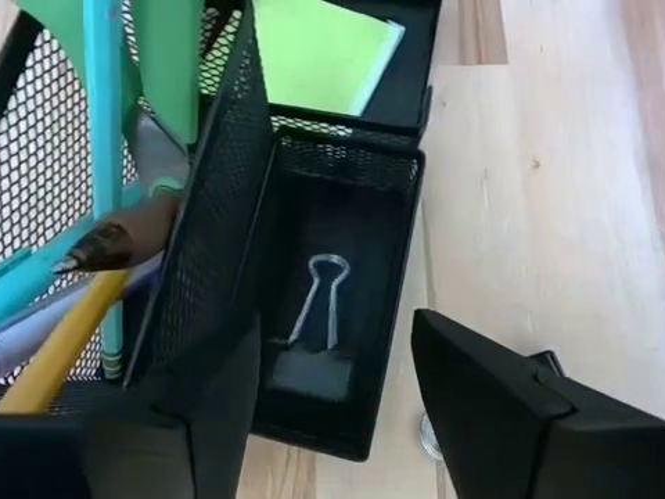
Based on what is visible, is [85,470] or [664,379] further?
[664,379]

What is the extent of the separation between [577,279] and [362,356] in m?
0.090

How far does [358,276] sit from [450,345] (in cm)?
9.6

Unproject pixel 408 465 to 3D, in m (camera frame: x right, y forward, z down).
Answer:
(0.027, 0.163, 0.078)

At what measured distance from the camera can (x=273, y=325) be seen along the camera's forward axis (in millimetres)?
175

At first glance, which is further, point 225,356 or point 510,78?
point 510,78

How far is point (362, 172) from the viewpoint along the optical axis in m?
0.187

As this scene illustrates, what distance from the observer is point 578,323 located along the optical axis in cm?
17.7

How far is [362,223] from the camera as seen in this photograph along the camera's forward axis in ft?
0.615

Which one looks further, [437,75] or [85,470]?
[437,75]

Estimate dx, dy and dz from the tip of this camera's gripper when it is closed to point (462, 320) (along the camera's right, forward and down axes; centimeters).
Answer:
(4.8, 6.8, 0.7)

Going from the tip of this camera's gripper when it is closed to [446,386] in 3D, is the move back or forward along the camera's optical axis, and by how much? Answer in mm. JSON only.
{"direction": "back", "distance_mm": 22}

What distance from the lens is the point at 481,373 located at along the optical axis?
0.075 m

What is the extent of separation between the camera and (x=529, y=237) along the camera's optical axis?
0.613ft

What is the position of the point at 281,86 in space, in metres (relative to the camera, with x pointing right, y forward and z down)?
(-0.024, 0.205, -0.074)

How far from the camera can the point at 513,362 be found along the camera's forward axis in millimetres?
78

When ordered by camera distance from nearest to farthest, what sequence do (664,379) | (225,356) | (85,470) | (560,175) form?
(85,470)
(225,356)
(664,379)
(560,175)

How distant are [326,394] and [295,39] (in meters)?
0.160

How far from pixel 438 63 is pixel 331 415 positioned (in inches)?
6.38

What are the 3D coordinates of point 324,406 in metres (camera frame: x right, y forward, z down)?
(-0.003, 0.167, 0.059)

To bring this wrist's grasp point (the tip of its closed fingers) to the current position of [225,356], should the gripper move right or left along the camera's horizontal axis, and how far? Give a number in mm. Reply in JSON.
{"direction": "left", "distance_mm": 20}

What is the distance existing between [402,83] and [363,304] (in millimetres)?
103

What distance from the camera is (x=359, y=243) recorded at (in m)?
0.185

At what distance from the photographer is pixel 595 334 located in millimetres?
176

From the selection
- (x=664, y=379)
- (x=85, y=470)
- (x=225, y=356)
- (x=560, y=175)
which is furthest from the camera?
(x=560, y=175)

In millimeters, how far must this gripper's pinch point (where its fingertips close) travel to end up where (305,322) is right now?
68
